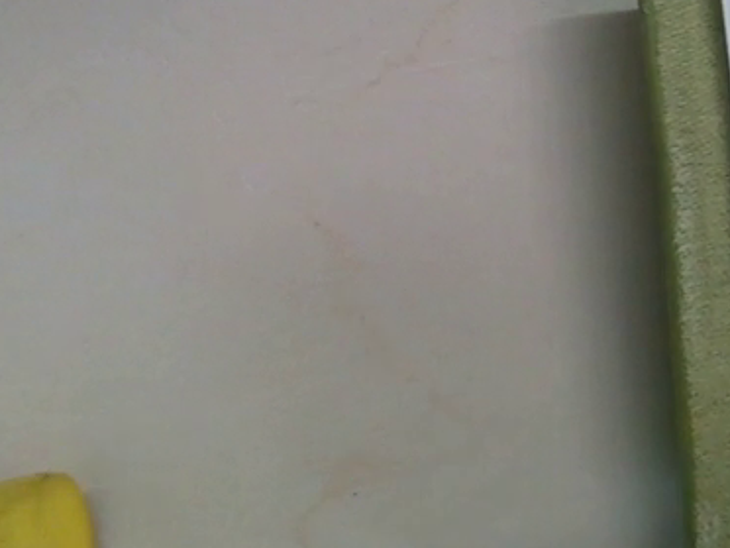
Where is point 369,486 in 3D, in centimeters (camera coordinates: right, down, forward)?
(0.1, 2.8, 10.4)

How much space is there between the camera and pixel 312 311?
104 mm

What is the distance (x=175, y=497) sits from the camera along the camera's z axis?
104mm

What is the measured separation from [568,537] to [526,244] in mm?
40

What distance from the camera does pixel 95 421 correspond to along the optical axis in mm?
104

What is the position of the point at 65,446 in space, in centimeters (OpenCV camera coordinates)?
(-3.7, 2.2, 10.4)

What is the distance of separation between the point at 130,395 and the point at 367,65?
0.174 ft

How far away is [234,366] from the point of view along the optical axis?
104 mm

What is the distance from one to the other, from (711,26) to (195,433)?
89 mm

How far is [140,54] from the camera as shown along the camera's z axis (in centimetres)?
10.4

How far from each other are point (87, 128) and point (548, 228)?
6.2cm

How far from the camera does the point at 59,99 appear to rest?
104 millimetres

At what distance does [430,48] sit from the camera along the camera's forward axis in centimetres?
10.4

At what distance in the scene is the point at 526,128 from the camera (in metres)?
0.10

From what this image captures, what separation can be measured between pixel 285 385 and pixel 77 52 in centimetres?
5.1

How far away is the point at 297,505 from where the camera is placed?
10.4cm

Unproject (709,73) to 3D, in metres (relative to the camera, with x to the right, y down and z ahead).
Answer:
(0.047, -0.027, 0.100)

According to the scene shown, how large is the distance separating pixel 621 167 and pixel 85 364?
0.07 metres
